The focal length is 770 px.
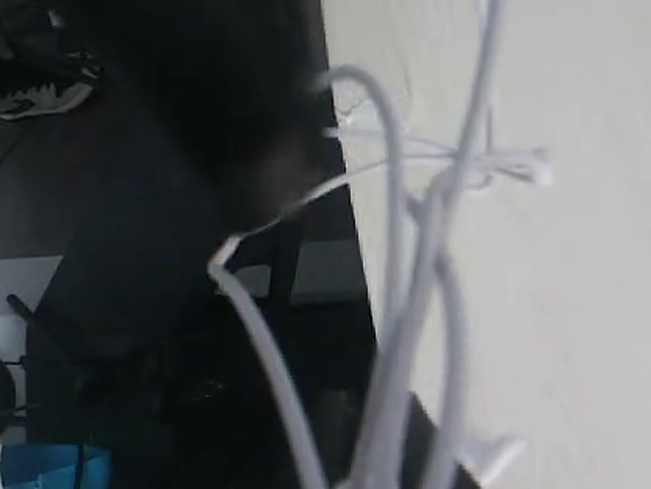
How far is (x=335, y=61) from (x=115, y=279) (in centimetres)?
20.7

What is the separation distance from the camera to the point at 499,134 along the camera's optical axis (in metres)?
0.38

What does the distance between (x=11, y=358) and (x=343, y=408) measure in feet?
1.68

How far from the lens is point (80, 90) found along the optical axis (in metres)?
1.57

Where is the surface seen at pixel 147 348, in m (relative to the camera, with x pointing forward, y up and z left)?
(0.516, -0.069, 0.117)

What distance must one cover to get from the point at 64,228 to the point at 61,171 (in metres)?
0.12

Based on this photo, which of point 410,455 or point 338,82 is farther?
point 338,82

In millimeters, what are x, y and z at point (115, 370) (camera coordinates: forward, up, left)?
(520, -83, 139)

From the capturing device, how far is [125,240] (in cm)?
49.0

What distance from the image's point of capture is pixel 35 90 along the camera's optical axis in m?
1.59

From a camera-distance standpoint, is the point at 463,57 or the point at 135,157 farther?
the point at 135,157

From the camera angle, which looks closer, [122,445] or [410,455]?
[410,455]

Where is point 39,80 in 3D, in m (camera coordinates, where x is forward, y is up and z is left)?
(1.588, 0.332, 0.577)

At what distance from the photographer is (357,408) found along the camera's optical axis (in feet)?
0.36

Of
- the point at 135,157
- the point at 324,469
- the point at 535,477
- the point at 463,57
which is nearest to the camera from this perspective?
the point at 324,469

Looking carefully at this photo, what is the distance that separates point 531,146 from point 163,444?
0.30m

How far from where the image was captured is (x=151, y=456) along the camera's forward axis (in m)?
0.50

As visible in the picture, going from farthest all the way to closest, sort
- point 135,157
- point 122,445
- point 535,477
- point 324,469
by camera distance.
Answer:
point 122,445 → point 135,157 → point 535,477 → point 324,469

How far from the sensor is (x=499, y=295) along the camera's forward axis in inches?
14.21

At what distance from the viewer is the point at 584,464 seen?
33.3 cm

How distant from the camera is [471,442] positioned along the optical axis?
354 mm

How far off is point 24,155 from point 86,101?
183 millimetres

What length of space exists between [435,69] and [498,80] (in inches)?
1.32
